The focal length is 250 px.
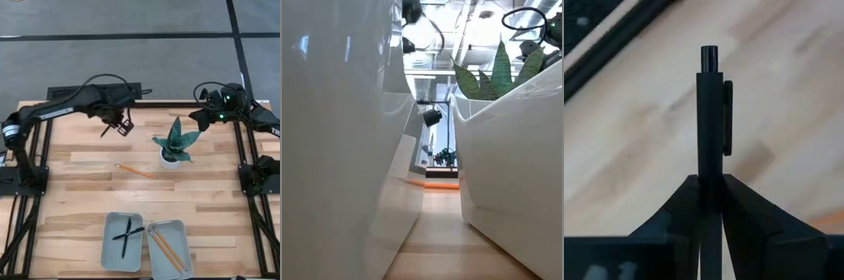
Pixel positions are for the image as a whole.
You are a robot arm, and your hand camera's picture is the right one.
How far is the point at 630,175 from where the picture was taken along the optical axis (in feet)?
1.004

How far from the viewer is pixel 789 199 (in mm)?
297

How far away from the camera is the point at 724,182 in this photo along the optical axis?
9.9 cm

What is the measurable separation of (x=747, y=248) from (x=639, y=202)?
0.253m

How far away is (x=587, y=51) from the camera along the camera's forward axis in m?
0.295

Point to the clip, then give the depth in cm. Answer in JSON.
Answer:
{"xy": [728, 118], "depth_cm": 9.9}

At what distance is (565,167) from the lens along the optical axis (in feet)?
1.017

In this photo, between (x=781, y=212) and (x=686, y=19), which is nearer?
(x=781, y=212)

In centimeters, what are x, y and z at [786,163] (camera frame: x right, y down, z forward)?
(9.5, 2.7, 29.7)

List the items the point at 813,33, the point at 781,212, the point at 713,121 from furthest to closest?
the point at 813,33 > the point at 713,121 > the point at 781,212

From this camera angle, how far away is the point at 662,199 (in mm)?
304

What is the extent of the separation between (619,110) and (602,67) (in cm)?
5.9

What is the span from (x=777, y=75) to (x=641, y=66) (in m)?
0.163

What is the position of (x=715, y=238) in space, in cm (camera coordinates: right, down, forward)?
(0.5, 4.0, 10.3)

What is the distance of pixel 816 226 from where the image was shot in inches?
11.58

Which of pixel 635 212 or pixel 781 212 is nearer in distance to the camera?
pixel 781 212

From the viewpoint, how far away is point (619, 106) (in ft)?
1.008
